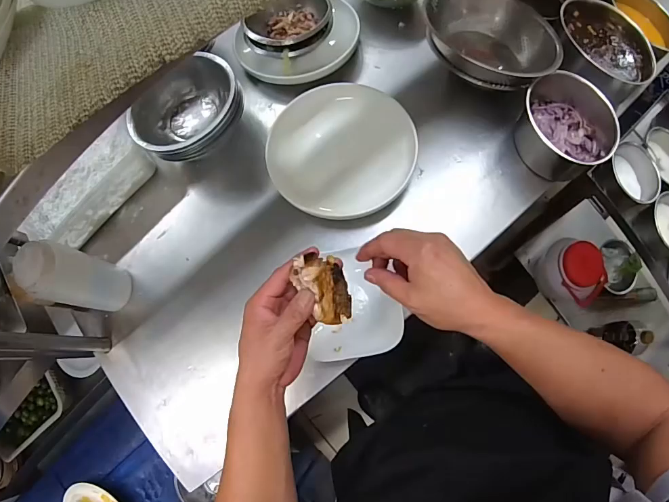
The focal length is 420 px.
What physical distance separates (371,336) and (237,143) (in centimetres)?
39.3

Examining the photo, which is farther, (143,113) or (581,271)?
(581,271)

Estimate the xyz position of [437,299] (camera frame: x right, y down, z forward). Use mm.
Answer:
(90, 41, 356)

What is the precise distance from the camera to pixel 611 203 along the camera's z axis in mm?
649

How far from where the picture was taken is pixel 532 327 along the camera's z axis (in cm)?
34.4

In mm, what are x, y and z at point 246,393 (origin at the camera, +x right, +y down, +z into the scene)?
(-88, 141, 393)

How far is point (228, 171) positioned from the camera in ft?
2.259

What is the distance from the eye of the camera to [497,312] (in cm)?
34.9

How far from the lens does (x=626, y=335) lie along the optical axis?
934mm

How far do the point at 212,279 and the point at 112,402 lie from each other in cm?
54.0

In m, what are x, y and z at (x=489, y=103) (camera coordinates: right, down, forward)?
(0.294, -0.287, 0.723)

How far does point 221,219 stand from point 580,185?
69.4 cm

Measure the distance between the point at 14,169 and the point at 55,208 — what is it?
1.865ft

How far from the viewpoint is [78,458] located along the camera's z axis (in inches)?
34.14

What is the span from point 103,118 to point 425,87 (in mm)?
572

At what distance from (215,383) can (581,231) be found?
1.218 metres

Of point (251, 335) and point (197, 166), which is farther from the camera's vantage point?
point (197, 166)

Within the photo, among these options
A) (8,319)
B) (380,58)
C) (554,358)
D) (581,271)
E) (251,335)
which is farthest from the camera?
(581,271)

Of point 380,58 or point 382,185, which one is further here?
point 380,58

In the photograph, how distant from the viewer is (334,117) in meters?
0.621

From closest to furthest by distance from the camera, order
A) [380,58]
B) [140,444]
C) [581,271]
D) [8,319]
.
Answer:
[8,319]
[380,58]
[140,444]
[581,271]

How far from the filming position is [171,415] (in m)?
0.589

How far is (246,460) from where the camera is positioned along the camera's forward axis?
37.1 cm
